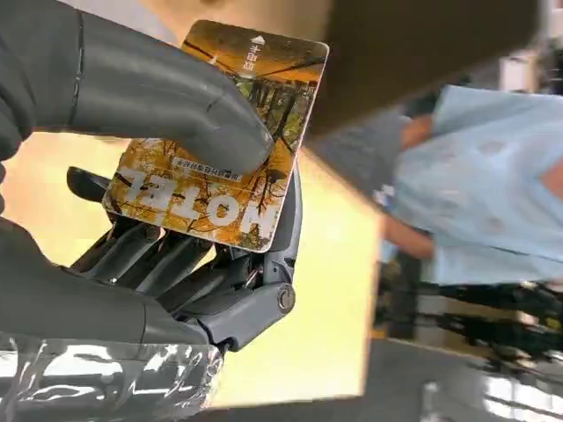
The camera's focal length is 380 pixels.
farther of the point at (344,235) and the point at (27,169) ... The point at (344,235)
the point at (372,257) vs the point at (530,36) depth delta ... 346 mm
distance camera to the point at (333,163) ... 488 mm
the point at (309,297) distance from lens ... 459 mm
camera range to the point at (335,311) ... 509 mm
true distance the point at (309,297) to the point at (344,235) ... 111 mm
